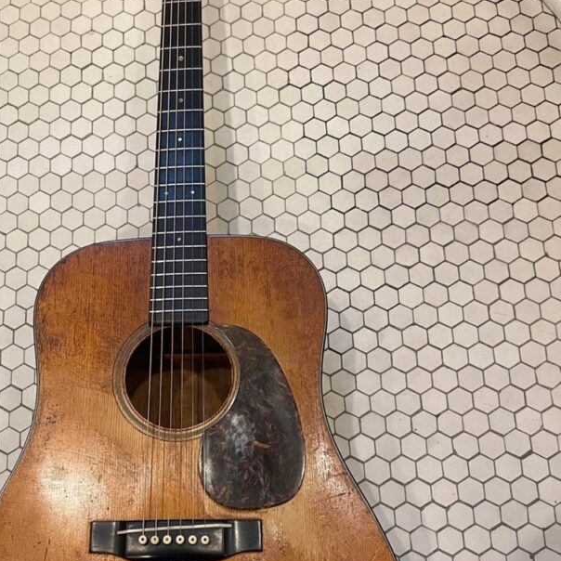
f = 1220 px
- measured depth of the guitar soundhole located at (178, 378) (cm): 121.6
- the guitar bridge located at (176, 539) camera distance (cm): 109.7
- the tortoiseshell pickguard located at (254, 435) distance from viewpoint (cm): 112.6
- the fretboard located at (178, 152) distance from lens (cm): 125.3
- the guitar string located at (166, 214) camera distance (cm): 122.4
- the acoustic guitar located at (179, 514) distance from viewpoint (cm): 111.1
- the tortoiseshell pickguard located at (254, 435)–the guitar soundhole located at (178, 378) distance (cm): 12.6
